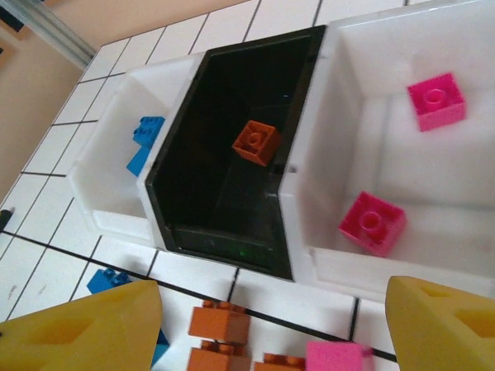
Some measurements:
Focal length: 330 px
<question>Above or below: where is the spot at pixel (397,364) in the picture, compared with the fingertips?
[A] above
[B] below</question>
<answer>[B] below</answer>
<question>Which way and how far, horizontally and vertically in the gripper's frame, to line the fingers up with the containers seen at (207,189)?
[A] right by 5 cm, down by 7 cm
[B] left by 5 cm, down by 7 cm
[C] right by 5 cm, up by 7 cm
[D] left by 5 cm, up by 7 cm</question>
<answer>[B] left by 5 cm, down by 7 cm</answer>
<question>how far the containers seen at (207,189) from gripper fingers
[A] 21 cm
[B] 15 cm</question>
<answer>[A] 21 cm</answer>
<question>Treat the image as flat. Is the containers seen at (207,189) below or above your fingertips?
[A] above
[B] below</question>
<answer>[A] above</answer>
